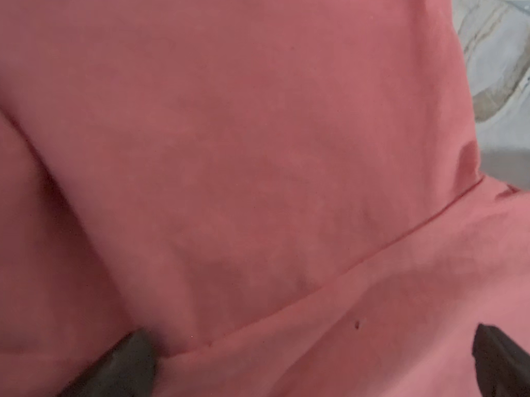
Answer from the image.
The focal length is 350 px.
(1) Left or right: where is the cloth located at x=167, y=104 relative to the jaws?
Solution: left
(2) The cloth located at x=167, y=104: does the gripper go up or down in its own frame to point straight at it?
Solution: up
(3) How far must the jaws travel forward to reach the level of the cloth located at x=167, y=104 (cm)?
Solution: 4.0 cm
